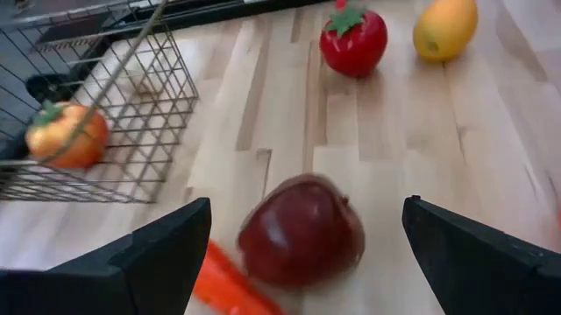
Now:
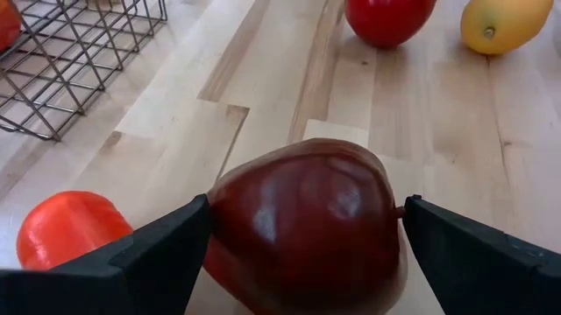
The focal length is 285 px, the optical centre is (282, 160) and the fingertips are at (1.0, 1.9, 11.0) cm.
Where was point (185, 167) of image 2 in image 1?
[238, 202]
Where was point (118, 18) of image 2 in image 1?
[165, 104]
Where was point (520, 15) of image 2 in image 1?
[449, 32]
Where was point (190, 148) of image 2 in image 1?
[238, 188]
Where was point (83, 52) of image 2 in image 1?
[152, 136]
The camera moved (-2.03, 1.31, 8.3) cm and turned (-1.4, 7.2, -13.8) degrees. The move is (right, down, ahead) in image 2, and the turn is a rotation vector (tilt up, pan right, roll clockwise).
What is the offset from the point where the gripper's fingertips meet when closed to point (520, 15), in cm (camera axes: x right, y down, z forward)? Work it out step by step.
In image 1: (449, 32)
Lens distortion: small
With the camera's turn undone = (449, 32) rotated by (1.4, -7.2, 13.8) degrees = (430, 70)
Shift in x = 430 - 520 = -90 px
Pixels from centre = 430 - 282 = 148 px
Depth = (focal length * move right - pixels from centre * move ahead) / shift = (285 * (-2.03) - 148 * 8.3) / (-90) = (-578.55 - 1228.4) / (-90) = -1806.95 / (-90) = 20.1 cm
Right of the camera ≈ 17.0 cm
Down from the camera ≈ -10.4 cm
Offset = (right, down, depth) - fingertips = (17.0, -10.4, 20.1) - (1.0, 1.9, 11.0) = (16.0, -12.3, 9.1) cm
Between the fingers? no
